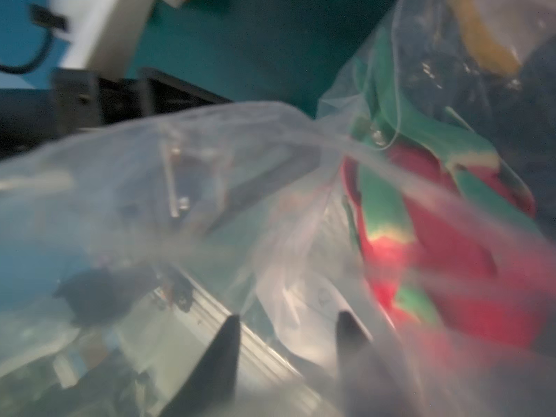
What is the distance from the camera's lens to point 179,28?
0.27 meters

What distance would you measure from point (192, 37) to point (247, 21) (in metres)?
0.08

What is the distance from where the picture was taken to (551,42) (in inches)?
4.29

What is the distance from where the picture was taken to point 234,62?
0.24m

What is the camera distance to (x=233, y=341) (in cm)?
8.0

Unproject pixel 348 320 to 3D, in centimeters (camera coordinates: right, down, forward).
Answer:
(2.8, 4.1, 9.4)

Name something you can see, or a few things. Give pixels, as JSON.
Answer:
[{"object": "dragon fruit", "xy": [451, 234]}]

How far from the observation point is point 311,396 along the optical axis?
0.12 metres

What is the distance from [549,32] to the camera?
109 millimetres

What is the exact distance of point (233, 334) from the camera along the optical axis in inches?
3.24

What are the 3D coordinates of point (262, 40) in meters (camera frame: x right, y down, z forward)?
(-0.015, -0.147, 0.213)

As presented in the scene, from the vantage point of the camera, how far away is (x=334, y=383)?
103mm
